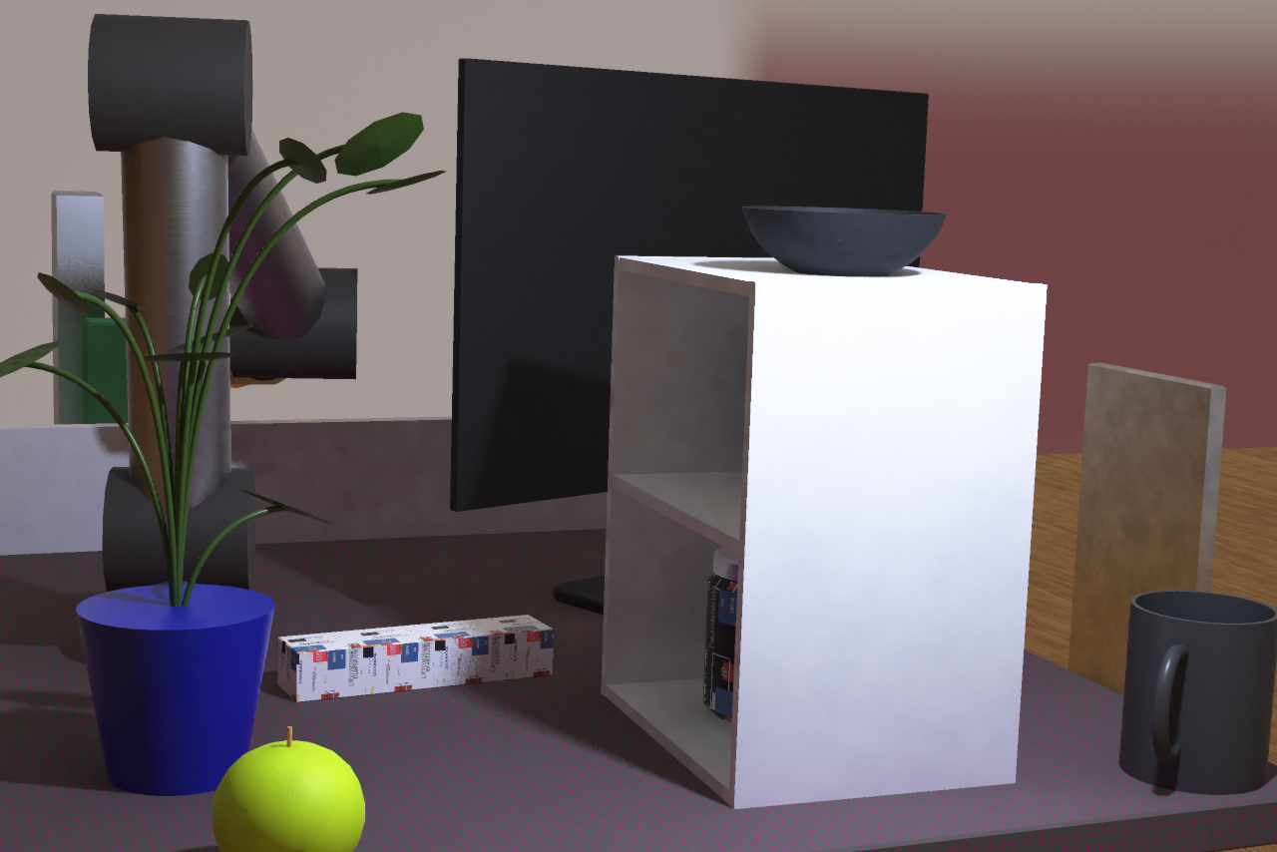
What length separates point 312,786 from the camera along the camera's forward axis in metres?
0.94

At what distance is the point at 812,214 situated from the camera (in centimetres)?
110.8

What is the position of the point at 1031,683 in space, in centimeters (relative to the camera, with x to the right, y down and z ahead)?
(29.1, 19.1, 138.9)

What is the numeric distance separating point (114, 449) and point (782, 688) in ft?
2.81

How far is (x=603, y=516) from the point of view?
191.4 cm

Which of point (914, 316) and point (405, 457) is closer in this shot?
point (914, 316)

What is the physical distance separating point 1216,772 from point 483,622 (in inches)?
20.63

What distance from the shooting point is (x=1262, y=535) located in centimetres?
532.2

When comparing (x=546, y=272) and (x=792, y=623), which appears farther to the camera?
(x=546, y=272)

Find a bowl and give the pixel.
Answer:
[843, 237]

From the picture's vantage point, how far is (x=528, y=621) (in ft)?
4.54

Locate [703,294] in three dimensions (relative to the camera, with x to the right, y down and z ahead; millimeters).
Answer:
(45, -91, 1301)

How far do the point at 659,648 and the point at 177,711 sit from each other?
37.7cm

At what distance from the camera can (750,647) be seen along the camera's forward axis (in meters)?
1.09

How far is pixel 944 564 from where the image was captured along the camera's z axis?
112.3 cm

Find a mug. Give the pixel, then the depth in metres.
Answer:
[1198, 691], 1.146 metres

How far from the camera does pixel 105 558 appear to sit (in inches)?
52.19

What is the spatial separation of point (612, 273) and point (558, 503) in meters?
0.45

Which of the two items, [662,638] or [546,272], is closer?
[662,638]
